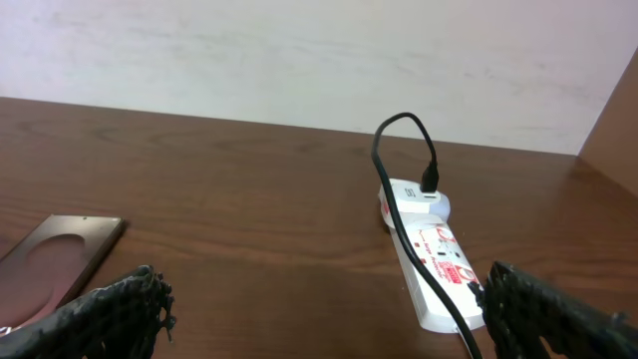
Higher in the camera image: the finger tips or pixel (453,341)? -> the finger tips
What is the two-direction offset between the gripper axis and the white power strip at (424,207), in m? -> right: 0.107, then down: 0.091
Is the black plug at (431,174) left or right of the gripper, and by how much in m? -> right: 0.120
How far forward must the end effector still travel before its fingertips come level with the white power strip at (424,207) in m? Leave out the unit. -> 0.212
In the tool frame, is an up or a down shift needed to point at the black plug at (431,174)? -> down
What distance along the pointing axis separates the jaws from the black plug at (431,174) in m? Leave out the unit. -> 0.242
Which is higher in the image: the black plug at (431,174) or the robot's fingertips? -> the black plug at (431,174)
